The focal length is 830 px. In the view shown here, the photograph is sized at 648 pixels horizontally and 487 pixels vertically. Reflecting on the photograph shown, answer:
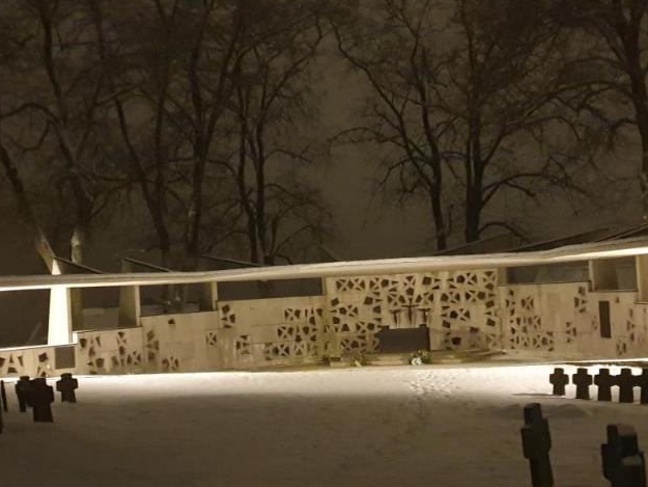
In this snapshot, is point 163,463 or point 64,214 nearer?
point 163,463

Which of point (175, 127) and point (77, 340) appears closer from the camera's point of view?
point (77, 340)

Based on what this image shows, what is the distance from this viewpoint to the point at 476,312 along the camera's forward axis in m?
21.2

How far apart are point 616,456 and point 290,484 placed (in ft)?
10.2

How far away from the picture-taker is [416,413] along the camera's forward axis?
10.7 metres

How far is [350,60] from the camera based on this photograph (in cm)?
2999

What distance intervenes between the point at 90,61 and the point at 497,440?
2144 centimetres

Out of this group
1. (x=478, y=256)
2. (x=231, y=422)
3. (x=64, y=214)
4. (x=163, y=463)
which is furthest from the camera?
(x=64, y=214)

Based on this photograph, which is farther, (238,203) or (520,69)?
(238,203)

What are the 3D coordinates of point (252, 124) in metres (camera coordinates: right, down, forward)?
(-2.53, -4.20, 29.75)

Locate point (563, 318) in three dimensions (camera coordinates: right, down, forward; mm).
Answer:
(6038, 1891, 20639)

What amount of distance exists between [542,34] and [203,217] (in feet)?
45.1

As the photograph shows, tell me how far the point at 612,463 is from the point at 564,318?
54.0 ft

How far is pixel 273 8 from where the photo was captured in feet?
91.9

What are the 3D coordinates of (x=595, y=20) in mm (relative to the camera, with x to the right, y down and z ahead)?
(6945, -5671, 21357)

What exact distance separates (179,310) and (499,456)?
17931 mm

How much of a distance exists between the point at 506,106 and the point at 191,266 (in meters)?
11.0

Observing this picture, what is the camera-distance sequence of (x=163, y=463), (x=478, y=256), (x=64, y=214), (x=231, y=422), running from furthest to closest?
1. (x=64, y=214)
2. (x=478, y=256)
3. (x=231, y=422)
4. (x=163, y=463)

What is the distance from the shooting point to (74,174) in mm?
24883

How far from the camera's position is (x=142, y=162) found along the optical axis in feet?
92.0

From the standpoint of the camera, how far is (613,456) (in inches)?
186

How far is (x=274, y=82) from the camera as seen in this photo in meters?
29.3

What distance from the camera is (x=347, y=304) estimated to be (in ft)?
69.4
